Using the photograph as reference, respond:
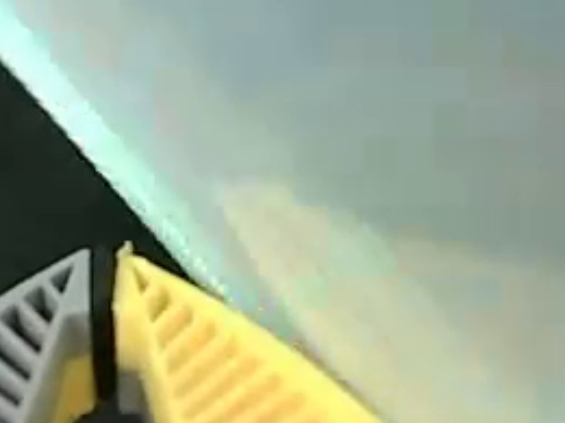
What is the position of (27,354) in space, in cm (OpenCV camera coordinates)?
(-2.6, 1.5, 10.2)

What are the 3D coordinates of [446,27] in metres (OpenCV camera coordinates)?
(0.024, -0.027, 0.148)

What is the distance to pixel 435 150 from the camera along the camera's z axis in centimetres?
14.5

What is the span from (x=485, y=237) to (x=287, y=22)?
0.042 meters

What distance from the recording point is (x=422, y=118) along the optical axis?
146 millimetres

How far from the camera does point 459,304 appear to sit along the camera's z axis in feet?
0.468

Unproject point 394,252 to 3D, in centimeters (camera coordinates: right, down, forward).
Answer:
(1.6, 0.6, 14.3)

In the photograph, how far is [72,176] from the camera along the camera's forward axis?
0.151 m

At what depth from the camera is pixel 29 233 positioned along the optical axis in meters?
0.151

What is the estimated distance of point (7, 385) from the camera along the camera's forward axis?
9.8cm

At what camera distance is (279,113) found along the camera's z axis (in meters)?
0.147

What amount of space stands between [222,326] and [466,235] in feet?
0.152

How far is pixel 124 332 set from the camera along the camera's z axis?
0.380ft

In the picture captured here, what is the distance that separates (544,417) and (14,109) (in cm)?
8.9

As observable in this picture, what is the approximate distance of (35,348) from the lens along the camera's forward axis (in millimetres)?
105
